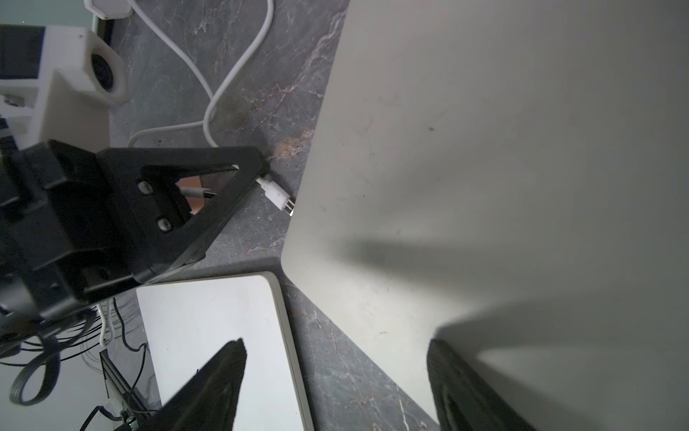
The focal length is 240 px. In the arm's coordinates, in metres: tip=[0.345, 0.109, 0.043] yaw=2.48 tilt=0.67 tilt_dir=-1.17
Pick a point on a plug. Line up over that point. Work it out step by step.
Plug: pixel (278, 194)
Spot straight below the gripper: (370, 320)
Error right in the picture: about -0.073 m
Error up in the picture: about 0.052 m
Picture right, in the arm's axes = (cos(yaw), sin(yaw)) = (cos(2.48), sin(2.48)) = (-0.789, 0.614)
Picture up, in the arm's axes = (-sin(yaw), cos(yaw)) = (-0.614, -0.789)
Move = error right * picture right + error up * picture up = -0.073 * (-0.789, 0.614) + 0.052 * (-0.614, -0.789) = (0.026, -0.086) m
Target = tip + move = (0.345, 0.109) + (0.026, -0.086) = (0.371, 0.023) m
Distance to move = sqrt(0.026^2 + (-0.086)^2) = 0.090 m
Lined up to begin with (within 0.02 m)? 0.090 >= 0.02, so no
